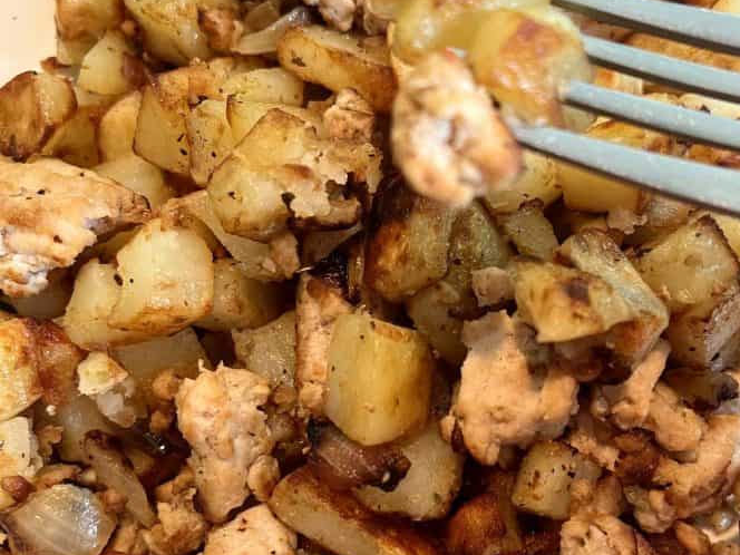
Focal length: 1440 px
**At what distance from the camera does the ground turkey piece at pixel (223, 435) appear?**
approx. 23.4 cm

**At what distance from the camera does the cooked chicken piece at pixel (706, 466) appear?**
approx. 24.1 cm

**At what distance from the camera does point (44, 411) appear?**
approx. 25.0 cm

**At what distance from the camera does point (588, 202) appear?**
approx. 24.5 cm

**At what distance from the camera does point (18, 242) appear?**
approx. 24.1 cm

**At what distance from the camera does point (337, 454) appear?**
approx. 23.3 cm

**what is distance between the ground turkey piece at pixel (223, 435) and the cooked chicken piece at pixel (706, 466)**
approx. 8.0 cm

**Tell me how far it is between point (18, 242) and point (337, 454).**
approx. 6.5 cm

